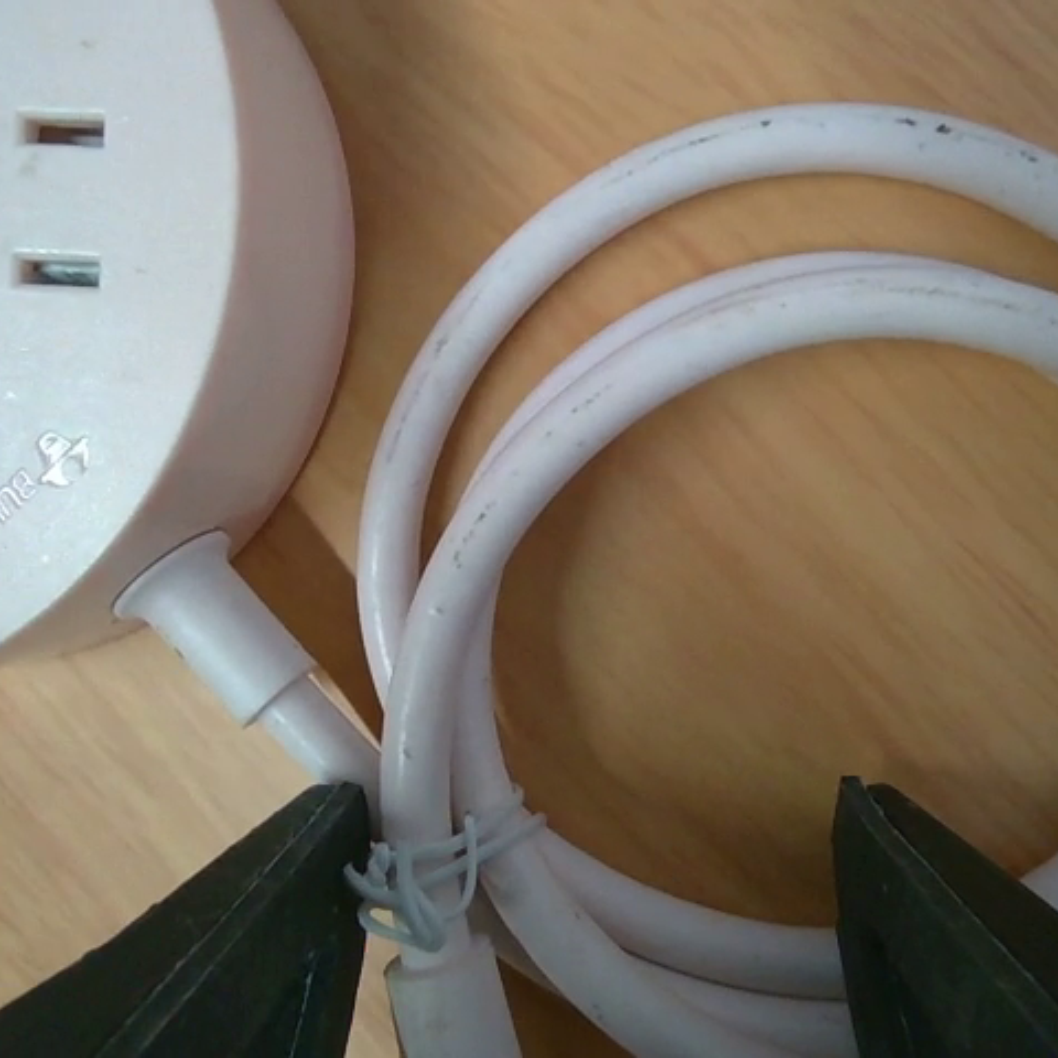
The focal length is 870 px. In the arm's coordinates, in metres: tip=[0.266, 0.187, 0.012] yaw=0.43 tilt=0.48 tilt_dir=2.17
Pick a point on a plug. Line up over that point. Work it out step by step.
Plug: at (124, 208)
Where the gripper would land: (606, 810)
Gap right in the image: about -0.043 m
Gap up in the image: about 0.064 m
Image right, in the arm's axes = (cos(yaw), sin(yaw)) = (cos(0.43), sin(0.43)) = (0.909, 0.417)
Image up, in the arm's axes = (-sin(yaw), cos(yaw)) = (-0.417, 0.909)
Move = gap right * image right + gap up * image up = -0.043 * (0.909, 0.417) + 0.064 * (-0.417, 0.909) = (-0.066, 0.040) m
New position = tip + move = (0.266, 0.187) + (-0.066, 0.040) = (0.200, 0.227) m
Distance to move = sqrt((-0.066)^2 + 0.040^2) = 0.077 m
Lined up already (within 0.02 m)? 0.077 >= 0.02, so no
